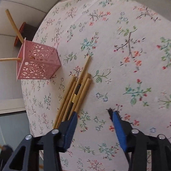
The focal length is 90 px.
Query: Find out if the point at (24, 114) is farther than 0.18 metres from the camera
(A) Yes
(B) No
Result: A
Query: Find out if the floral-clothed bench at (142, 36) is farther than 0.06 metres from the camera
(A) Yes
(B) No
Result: A
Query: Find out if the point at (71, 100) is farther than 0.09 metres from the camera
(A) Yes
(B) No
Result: A
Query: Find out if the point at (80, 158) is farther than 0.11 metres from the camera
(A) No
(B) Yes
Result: B
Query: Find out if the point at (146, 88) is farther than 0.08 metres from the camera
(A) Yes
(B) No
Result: A
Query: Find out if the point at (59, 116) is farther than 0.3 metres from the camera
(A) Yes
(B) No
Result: B
